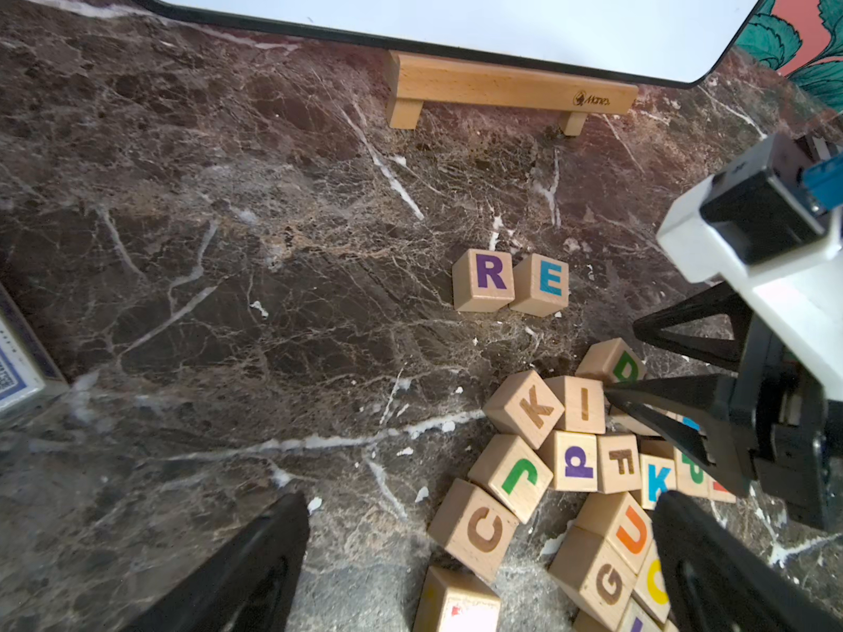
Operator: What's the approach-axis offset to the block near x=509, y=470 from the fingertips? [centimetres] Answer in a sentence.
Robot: Ignoring sideways offset, the block near x=509, y=470 is ahead of the fingertips along the approach axis by 6.7 centimetres.
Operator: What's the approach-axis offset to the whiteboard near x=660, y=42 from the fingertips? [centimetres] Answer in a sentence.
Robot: Ignoring sideways offset, the whiteboard near x=660, y=42 is ahead of the fingertips along the approach axis by 26.8 centimetres.
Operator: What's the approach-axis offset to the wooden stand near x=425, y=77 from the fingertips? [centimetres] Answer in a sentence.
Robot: Ignoring sideways offset, the wooden stand near x=425, y=77 is ahead of the fingertips along the approach axis by 16.9 centimetres.
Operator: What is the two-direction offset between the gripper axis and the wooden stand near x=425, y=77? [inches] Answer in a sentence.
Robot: The in-plane displacement from the gripper axis to the wooden stand near x=425, y=77 amounts to 1.1 inches left and 4.2 inches up.
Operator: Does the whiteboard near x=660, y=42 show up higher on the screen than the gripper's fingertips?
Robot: Yes.
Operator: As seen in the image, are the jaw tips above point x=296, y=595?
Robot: Yes.
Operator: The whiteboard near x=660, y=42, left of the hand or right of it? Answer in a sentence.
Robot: With respect to the fingers, the whiteboard near x=660, y=42 is located on the right.
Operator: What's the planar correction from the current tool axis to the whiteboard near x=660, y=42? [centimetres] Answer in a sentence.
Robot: The alignment correction needed for the whiteboard near x=660, y=42 in gripper coordinates is 14.4 centimetres right and 13.5 centimetres up.
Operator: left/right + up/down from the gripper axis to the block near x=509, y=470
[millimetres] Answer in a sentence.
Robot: The sideways and vertical offset from the gripper's axis to the block near x=509, y=470 is 18 millimetres right and 67 millimetres down.
